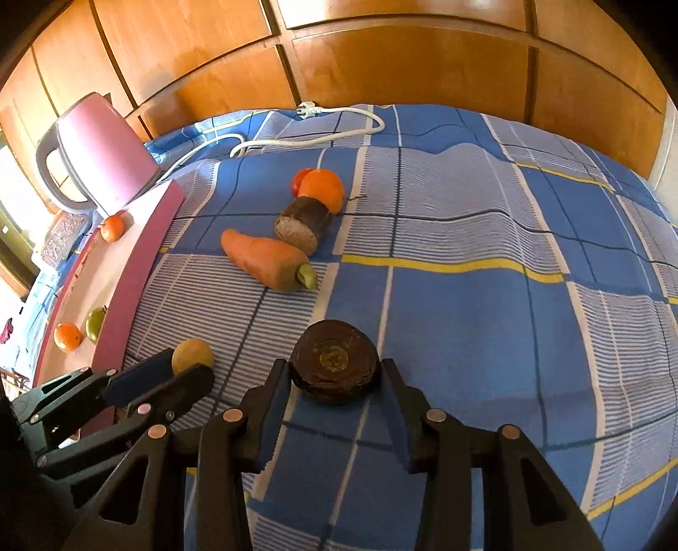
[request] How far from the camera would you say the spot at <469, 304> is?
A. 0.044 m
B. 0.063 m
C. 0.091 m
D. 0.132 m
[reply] D. 0.132 m
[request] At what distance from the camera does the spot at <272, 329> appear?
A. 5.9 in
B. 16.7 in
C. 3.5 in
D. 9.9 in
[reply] A. 5.9 in
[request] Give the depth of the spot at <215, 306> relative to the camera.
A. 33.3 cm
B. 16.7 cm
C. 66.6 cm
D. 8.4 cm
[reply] B. 16.7 cm
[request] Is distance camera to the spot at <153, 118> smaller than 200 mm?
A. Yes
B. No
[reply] B. No
